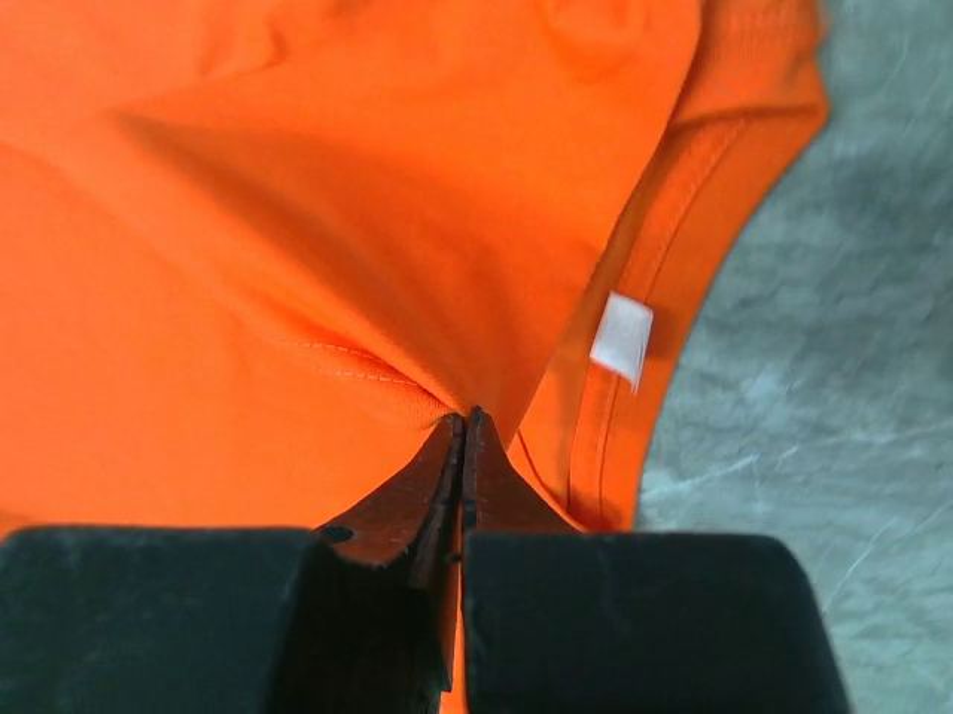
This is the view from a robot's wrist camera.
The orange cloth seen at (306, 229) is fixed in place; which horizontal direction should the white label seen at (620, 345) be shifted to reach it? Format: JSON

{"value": "left"}

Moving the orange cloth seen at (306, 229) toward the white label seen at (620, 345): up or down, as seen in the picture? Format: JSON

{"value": "down"}

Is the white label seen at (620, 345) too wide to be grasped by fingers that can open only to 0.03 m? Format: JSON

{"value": false}

